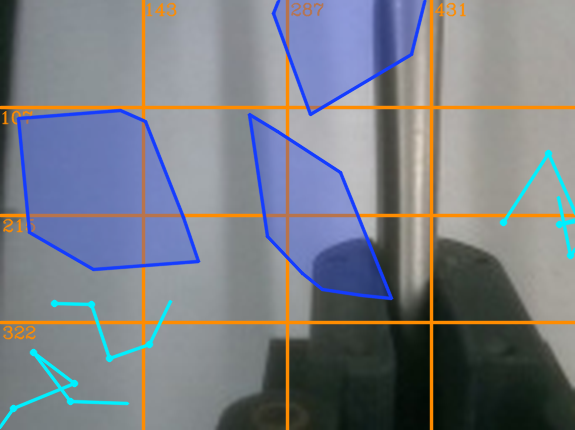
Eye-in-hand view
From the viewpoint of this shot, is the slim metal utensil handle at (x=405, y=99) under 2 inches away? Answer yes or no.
no
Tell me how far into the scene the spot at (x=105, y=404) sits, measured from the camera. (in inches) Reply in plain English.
Approximately 5.6 inches.
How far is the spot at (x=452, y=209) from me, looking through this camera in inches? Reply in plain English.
The depth is 6.1 inches.
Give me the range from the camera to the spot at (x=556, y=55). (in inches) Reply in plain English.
Around 6.5 inches.
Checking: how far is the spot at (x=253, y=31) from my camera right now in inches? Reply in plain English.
Approximately 6.4 inches.
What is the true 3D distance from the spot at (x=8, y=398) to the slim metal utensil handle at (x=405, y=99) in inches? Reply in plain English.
My estimate is 3.9 inches.
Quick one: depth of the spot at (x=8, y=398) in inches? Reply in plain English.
About 5.5 inches.
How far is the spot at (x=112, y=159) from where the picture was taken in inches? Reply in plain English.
I'd estimate 6.0 inches.
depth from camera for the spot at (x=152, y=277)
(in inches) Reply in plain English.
Roughly 5.8 inches from the viewpoint.
